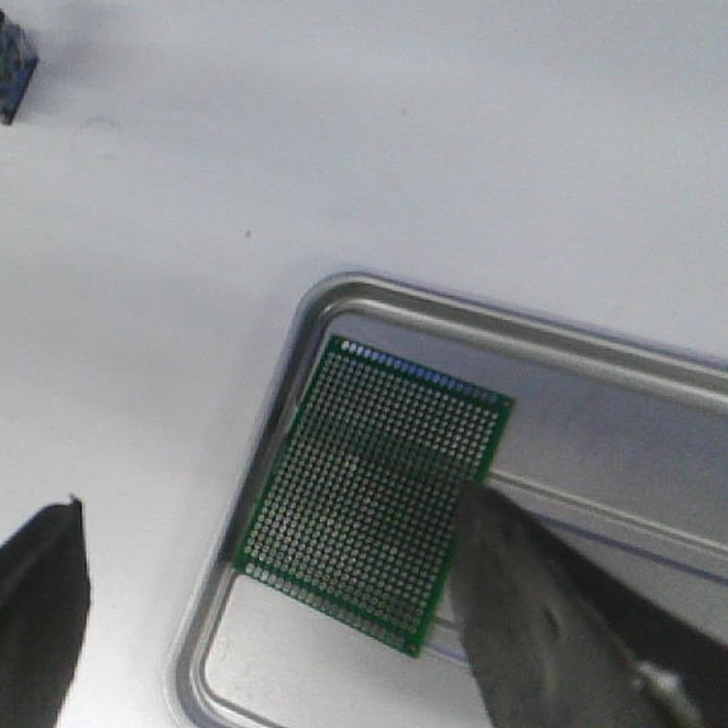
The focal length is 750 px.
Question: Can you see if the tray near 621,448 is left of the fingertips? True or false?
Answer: False

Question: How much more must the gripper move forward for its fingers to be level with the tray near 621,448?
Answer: 0.096 m

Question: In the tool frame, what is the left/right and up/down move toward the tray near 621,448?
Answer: Right 0.102 m / down 0.033 m

